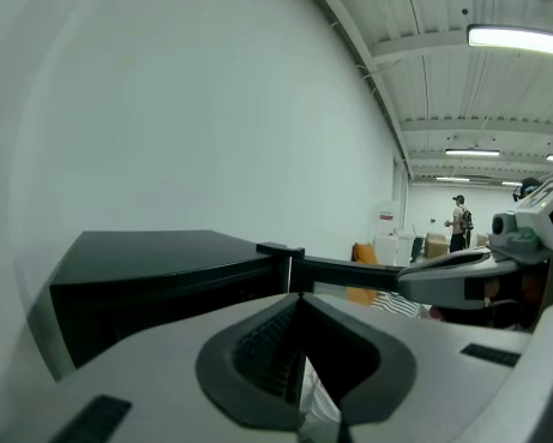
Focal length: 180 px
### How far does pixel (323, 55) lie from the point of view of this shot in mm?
~971mm

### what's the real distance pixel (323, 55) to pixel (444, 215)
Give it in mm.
~4992mm

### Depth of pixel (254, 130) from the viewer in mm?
~691mm

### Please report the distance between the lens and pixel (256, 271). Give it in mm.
~323mm

